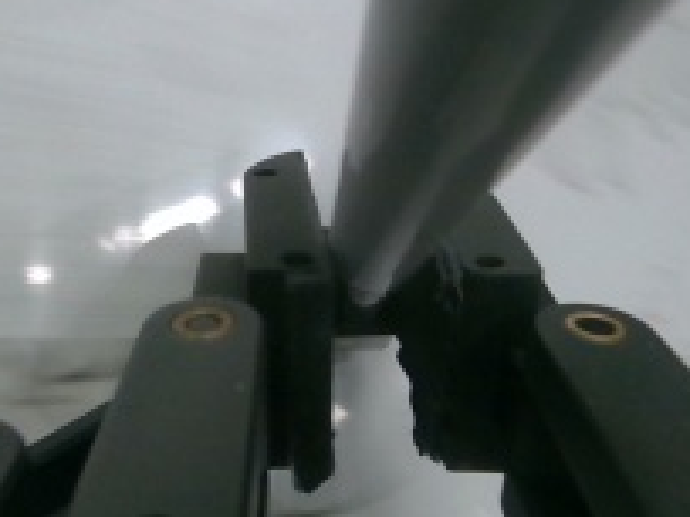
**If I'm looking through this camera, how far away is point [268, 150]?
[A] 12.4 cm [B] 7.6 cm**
A

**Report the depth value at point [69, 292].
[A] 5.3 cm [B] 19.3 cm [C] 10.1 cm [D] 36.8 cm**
C

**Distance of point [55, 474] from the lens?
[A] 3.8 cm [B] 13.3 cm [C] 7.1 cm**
C

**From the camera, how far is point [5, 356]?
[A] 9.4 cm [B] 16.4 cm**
A

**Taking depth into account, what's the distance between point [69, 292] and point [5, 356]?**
1.2 cm.

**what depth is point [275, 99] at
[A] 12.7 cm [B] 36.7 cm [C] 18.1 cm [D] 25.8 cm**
A

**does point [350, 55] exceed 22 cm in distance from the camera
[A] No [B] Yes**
A

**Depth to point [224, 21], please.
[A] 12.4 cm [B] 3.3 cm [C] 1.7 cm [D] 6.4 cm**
A

